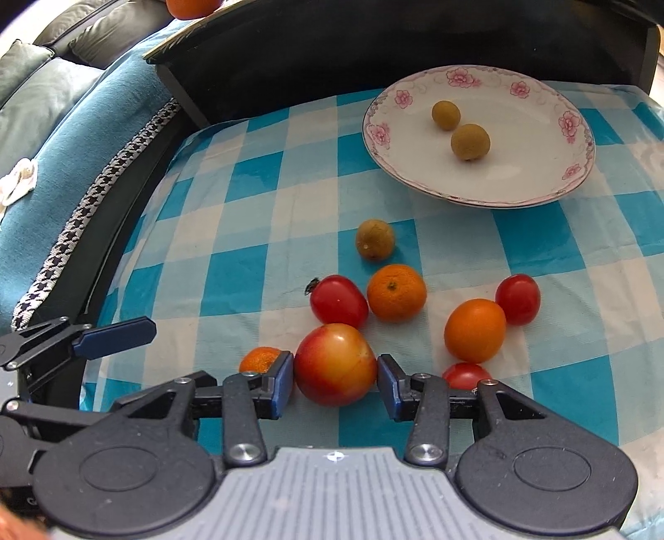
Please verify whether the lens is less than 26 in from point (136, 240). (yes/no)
yes
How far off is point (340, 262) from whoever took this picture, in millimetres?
about 211 mm
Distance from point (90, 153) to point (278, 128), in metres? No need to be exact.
about 0.26 m
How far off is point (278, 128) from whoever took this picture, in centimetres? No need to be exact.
about 31 cm
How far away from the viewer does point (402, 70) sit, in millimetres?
about 267 mm
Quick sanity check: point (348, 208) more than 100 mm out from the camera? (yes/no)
yes
